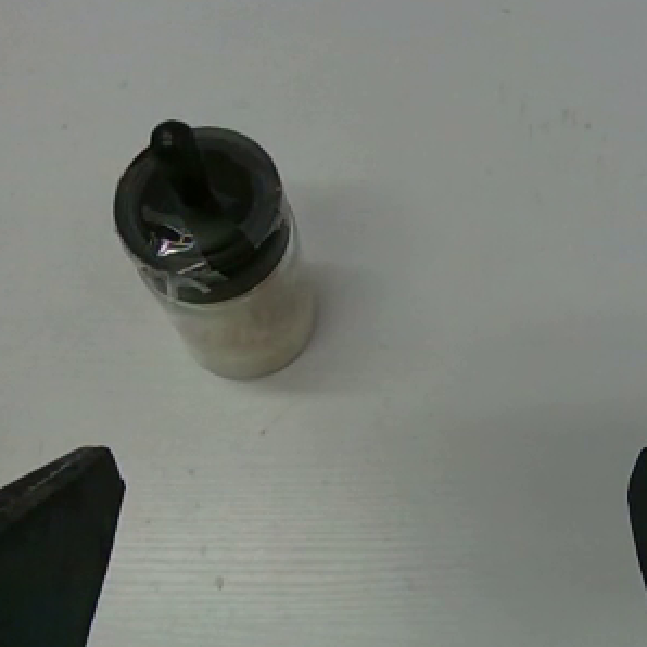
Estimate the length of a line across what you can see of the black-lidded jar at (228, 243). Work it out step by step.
Physical size: about 5.8 cm
Opposite edges: (140, 275), (294, 221)
Size in the image = sqrt((294 - 140)^2 + (275 - 221)^2) = 163 px
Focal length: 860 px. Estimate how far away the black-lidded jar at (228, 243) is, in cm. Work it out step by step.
Depth = focal length * physical size / size in the image = 860 * 5.8 / 163 = 30.6 cm
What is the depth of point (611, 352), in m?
0.390
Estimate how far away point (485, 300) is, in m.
0.402
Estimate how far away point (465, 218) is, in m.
0.419
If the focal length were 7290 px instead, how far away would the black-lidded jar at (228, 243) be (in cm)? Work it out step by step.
Depth = focal length * physical size / size in the image = 7290 * 5.8 / 163 = 259.4 cm
